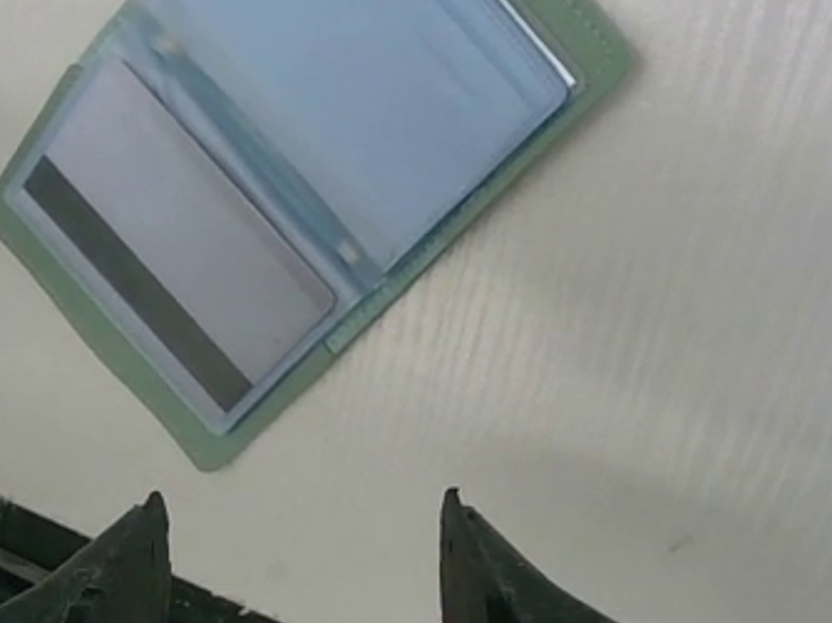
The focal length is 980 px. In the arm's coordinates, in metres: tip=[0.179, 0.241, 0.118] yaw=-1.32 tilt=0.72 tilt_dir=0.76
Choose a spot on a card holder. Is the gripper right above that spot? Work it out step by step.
Card holder: pixel (343, 55)
Spot straight below the gripper: (485, 375)
Offset right in the image ≈ -0.032 m
Offset up in the image ≈ 0.076 m
Image right, in the arm's axes = (cos(yaw), sin(yaw)) = (cos(-1.32), sin(-1.32)) = (0.248, -0.969)
Image up, in the arm's axes = (-sin(yaw), cos(yaw)) = (0.969, 0.248)
Move = offset right × image right + offset up × image up = -0.032 × (0.248, -0.969) + 0.076 × (0.969, 0.248) = (0.066, 0.050) m
New position = tip + move = (0.179, 0.241) + (0.066, 0.050) = (0.245, 0.291) m
Distance to move = √(0.066² + 0.050²) = 0.083 m
Lined up (within 0.02 m)? 0.083 ≥ 0.02, so no
